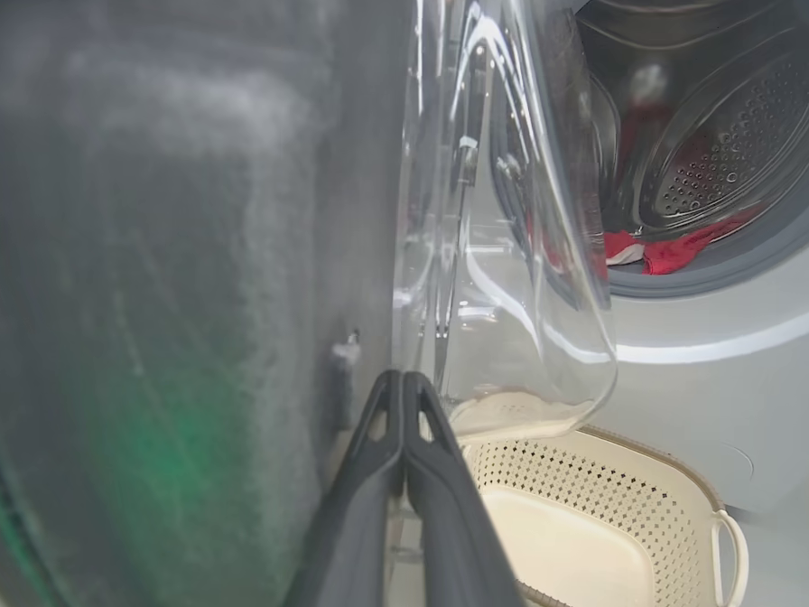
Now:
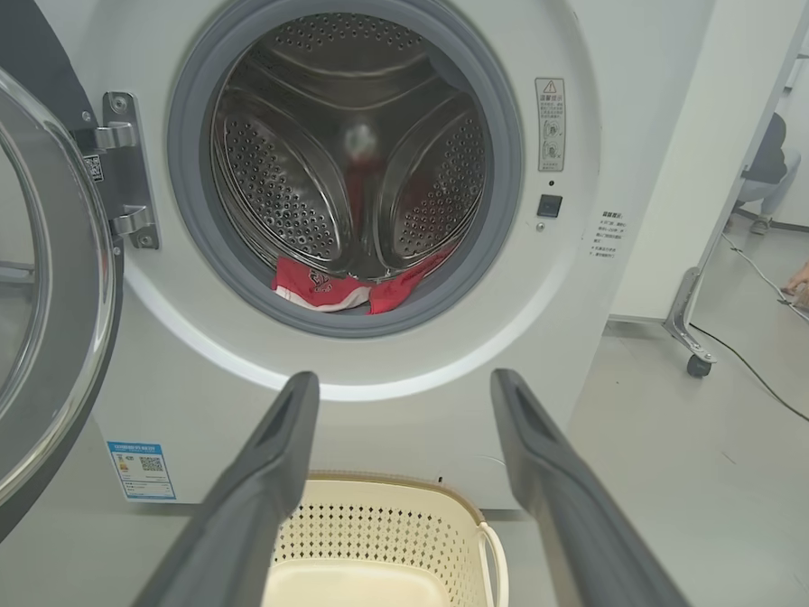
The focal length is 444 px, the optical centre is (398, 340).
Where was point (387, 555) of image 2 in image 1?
[596, 510]
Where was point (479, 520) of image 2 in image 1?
[718, 507]
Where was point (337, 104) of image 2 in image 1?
[632, 40]
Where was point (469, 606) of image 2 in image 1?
[684, 583]
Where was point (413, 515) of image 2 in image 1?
[636, 481]
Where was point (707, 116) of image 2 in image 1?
out of view
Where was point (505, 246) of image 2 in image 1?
out of view
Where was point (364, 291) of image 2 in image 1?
[639, 248]
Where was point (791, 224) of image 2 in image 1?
out of view
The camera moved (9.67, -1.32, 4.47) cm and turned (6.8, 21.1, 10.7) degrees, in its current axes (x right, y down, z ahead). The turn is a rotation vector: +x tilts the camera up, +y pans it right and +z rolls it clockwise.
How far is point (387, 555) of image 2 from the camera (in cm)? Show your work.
Same point in image 1: (596, 510)
Lens distortion: small
Corrected for the turn = (596, 510) rotated by (-6.8, -21.1, -10.7) degrees = (457, 529)
Parallax in x = 457 - 387 = 70 px
Pixels from centre = 457 - 398 = 59 px
Depth = (focal length * move right - pixels from centre * move ahead) / parallax = (444 * 9.67 - 59 * 4.47) / 70 = (4293.48 - 263.73) / 70 = 4029.75 / 70 = 57.6 cm
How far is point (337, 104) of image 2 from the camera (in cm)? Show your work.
Same point in image 1: (632, 40)
Lens distortion: too large to triangulate
Depth by eye ≈ 64.2 cm
